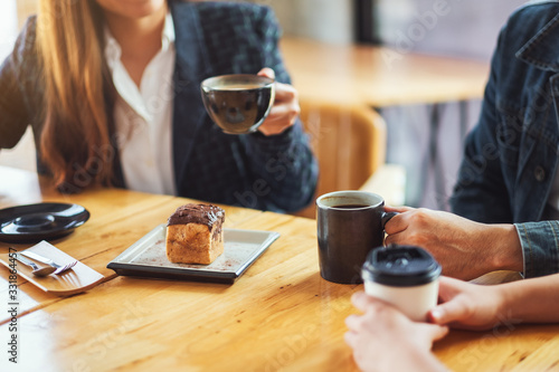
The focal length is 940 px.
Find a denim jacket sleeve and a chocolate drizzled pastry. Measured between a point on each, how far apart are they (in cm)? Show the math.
Denim jacket sleeve: pixel (484, 161), depth: about 167.9 cm
Chocolate drizzled pastry: pixel (195, 234), depth: about 128.7 cm
Difference in the image plane: about 49.2 cm
Depth difference = 167.9 - 128.7 = 39.2 cm
Total distance = sqrt(difference in the image plane^2 + depth difference^2) = sqrt(49.2^2 + 39.2^2) = 62.9 cm
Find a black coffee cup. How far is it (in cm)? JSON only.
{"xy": [349, 232], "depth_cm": 122.1}
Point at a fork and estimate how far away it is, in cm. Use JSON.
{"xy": [50, 261], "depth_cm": 132.2}
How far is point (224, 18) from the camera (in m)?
1.903
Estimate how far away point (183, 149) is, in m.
1.838
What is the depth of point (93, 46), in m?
1.824
